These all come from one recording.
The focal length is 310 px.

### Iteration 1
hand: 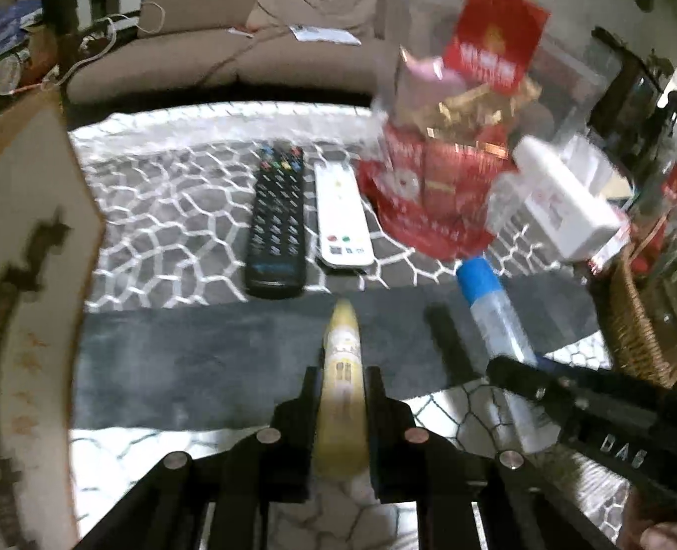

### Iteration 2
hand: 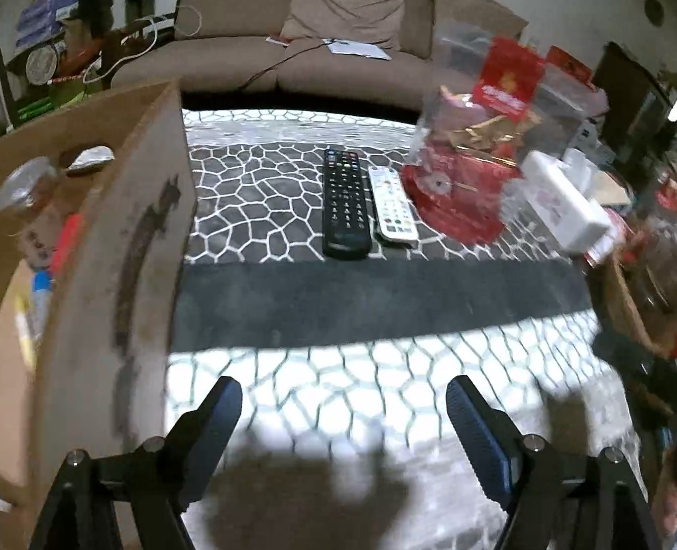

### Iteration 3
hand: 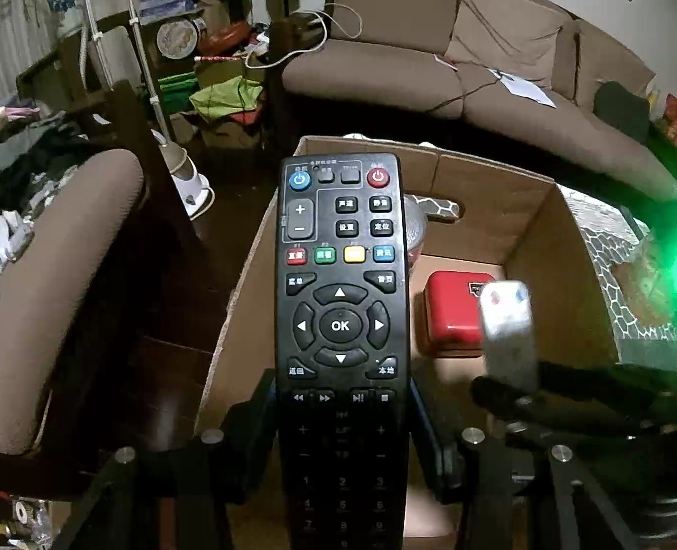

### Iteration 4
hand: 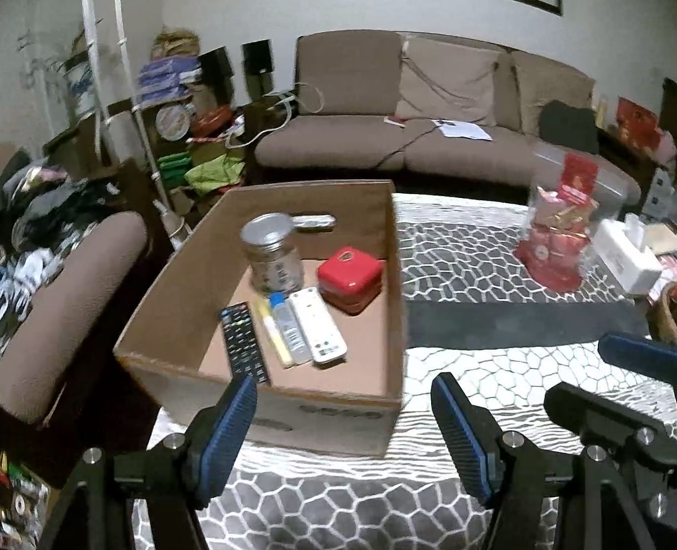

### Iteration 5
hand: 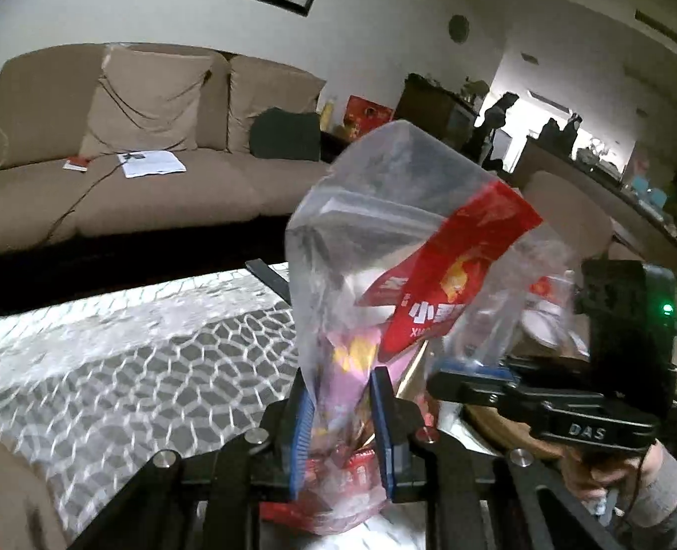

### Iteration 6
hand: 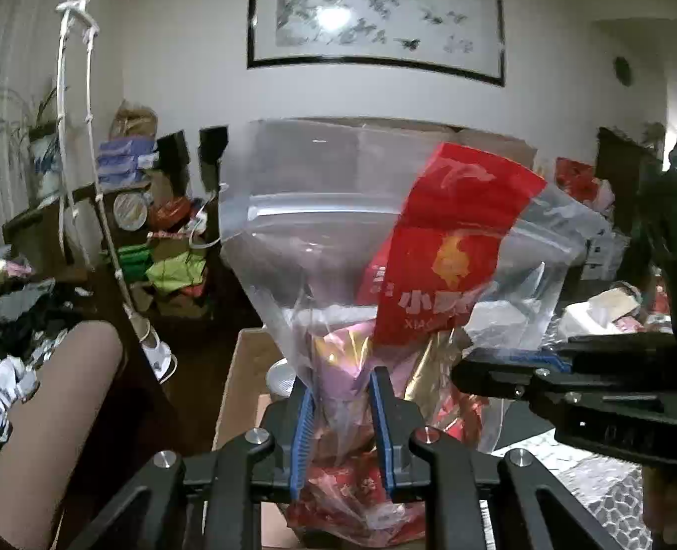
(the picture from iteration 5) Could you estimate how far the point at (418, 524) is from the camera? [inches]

About 8.6 inches.

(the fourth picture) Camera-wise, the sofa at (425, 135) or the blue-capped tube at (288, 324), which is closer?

The blue-capped tube.

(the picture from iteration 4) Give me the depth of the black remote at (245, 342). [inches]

That's 14.1 inches.

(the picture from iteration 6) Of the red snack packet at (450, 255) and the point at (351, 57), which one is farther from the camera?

I'd go with the point at (351, 57).

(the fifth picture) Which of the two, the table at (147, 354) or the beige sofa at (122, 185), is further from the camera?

I think the beige sofa.

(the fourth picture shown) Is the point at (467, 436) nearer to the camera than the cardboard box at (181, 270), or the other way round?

The point at (467, 436) sits closer.

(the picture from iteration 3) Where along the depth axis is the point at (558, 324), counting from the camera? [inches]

About 9.4 inches from the camera.

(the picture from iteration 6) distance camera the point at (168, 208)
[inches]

57.2 inches, roughly.

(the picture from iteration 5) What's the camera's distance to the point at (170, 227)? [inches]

32.2 inches, roughly.

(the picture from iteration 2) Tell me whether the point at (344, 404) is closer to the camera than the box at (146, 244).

no

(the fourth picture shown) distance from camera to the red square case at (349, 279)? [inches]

Maybe 14.7 inches.

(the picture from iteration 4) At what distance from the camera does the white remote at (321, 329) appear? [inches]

I'd estimate 14.0 inches.

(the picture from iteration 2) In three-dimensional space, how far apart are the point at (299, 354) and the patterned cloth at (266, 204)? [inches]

They're about 7.3 inches apart.

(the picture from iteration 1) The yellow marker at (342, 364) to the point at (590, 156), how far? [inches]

About 15.8 inches, straight-line.

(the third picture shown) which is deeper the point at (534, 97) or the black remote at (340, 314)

Looks like the point at (534, 97).

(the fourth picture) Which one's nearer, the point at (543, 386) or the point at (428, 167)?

I'd say the point at (543, 386).

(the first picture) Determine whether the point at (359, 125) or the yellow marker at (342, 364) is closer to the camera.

The yellow marker at (342, 364) is closer.

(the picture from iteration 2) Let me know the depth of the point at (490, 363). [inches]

Close to 9.9 inches.

